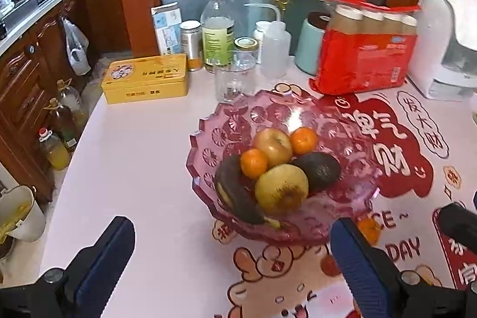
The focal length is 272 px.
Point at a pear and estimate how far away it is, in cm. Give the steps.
Position in the image: (282, 188)
Opposite edges: (269, 169), (294, 210)
Apparent size = √((294 − 269)² + (210 − 169)²) = 48 px
Real size ≈ 6.5 cm
Depth = focal length × real size / apparent size = 272 × 6.5 / 48 = 36.8 cm
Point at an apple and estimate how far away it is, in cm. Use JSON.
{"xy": [274, 146], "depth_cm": 39.1}
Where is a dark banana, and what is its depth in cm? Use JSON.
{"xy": [238, 197], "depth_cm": 32.5}
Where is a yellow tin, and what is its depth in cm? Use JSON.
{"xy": [145, 78], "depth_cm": 52.9}
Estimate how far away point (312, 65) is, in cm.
59.1
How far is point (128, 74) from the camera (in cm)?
54.0
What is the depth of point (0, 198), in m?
0.976
